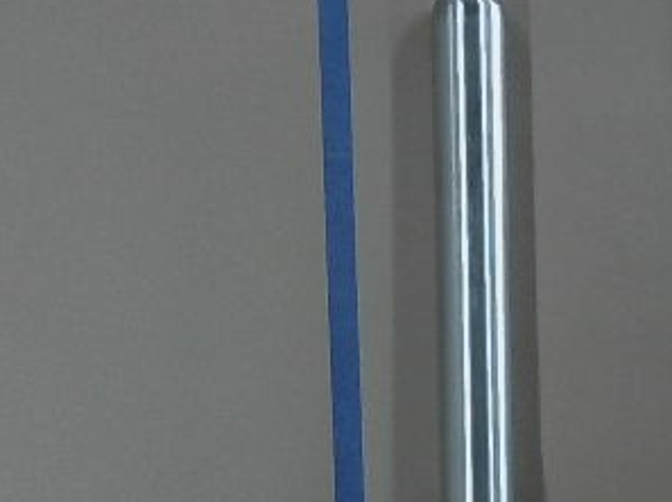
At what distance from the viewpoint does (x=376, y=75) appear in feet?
1.159

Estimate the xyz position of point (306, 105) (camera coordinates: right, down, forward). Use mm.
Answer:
(-10, -49, 353)

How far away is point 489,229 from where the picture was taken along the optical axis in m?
0.342

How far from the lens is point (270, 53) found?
0.352 meters

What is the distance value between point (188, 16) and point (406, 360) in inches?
5.32

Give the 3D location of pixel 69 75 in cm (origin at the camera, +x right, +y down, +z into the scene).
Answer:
(-8.6, -5.7, 35.0)

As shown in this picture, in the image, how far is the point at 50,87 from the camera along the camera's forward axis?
350mm

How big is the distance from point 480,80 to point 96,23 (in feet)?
0.413

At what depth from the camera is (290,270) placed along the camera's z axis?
35.6 centimetres

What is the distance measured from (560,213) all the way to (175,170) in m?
0.130

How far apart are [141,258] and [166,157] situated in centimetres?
3.4

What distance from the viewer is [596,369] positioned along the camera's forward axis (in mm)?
361

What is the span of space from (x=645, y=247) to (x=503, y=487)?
9.6 cm

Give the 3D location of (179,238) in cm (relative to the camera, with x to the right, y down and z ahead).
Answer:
(-5.1, -0.4, 35.4)

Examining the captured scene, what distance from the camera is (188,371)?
356 mm

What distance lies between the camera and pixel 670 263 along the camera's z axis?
0.360m

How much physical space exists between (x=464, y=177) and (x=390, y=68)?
0.150 feet

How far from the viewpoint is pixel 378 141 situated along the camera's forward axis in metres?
0.354
